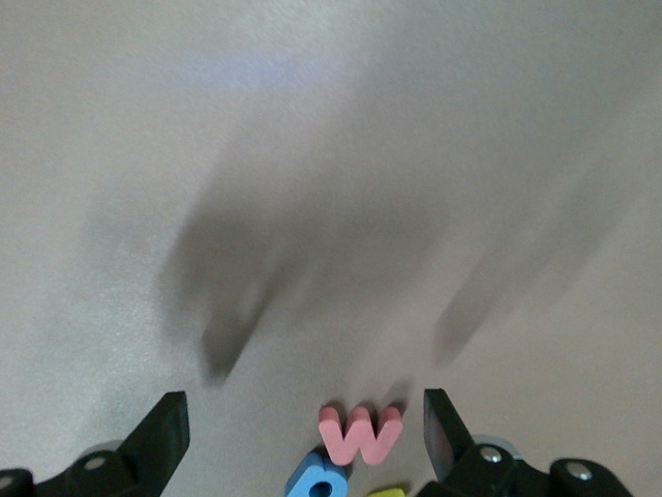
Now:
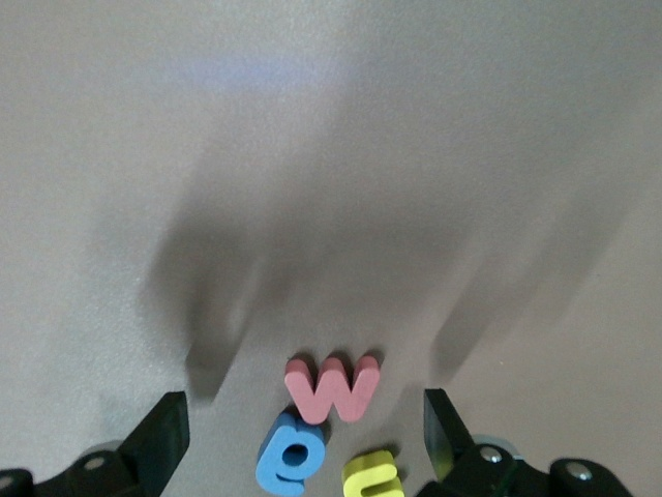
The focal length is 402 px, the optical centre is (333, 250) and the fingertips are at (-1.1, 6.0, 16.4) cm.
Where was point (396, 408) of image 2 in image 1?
[413, 454]
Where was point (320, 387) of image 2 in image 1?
[349, 435]
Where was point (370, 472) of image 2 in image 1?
out of view
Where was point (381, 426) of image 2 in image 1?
[397, 467]
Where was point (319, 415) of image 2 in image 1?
[345, 458]
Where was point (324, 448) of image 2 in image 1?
[346, 486]
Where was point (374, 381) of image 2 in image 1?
[397, 431]
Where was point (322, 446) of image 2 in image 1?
[345, 484]
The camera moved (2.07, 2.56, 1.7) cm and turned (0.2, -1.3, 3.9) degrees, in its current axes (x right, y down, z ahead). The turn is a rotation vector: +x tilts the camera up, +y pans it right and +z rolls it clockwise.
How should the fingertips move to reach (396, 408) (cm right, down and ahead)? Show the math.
Same point in image 1: (413, 454)
Lens distortion: small
Corrected for the turn = (413, 454) rotated by (-0.2, 1.3, -3.9) degrees = (437, 451)
Shift in y = 451 - 408 = 43 px
Pixels from centre = 451 - 250 = 201 px
Depth = (focal length × move down - pixels from centre × move ahead) / shift = (402 × 2.56 - 201 × 1.7) / 43 = (1029.12 - 341.7) / 43 = 687.42 / 43 = 16.0 cm
Right of the camera = (x - centre x) × depth / focal length = (396 - 333) × 16.0 / 402 = 2.5 cm
Down from the camera = (y - centre y) × depth / focal length = (408 - 250) × 16.0 / 402 = 6.3 cm
Offset = (right, down, depth) - fingertips = (2.5, 6.3, 16.0) - (-1.1, 6.0, 16.4) = (3.6, 0.3, -0.4) cm
Would the fingertips close on that exact spot? maybe
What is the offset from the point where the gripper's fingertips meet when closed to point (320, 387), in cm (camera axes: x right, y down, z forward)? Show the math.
Same point in image 1: (349, 435)
Lens distortion: small
Corrected for the turn = (349, 435) rotated by (-0.2, 1.3, -3.9) degrees = (371, 435)
Shift in x = 371 - 320 = 51 px
Pixels from centre = 371 - 333 = 38 px
Depth = (focal length × move right - pixels from centre × move ahead) / shift = (402 × 2.07 - 38 × 1.7) / 51 = (832.14 - 64.6) / 51 = 767.54 / 51 = 15.0 cm
Right of the camera = (x - centre x) × depth / focal length = (320 - 333) × 15.0 / 402 = -0.5 cm
Down from the camera = (y - centre y) × depth / focal length = (387 - 250) × 15.0 / 402 = 5.1 cm
Offset = (right, down, depth) - fingertips = (-0.5, 5.1, 15.0) - (-1.1, 6.0, 16.4) = (0.6, -0.9, -1.4) cm
Would the fingertips close on that exact spot? yes
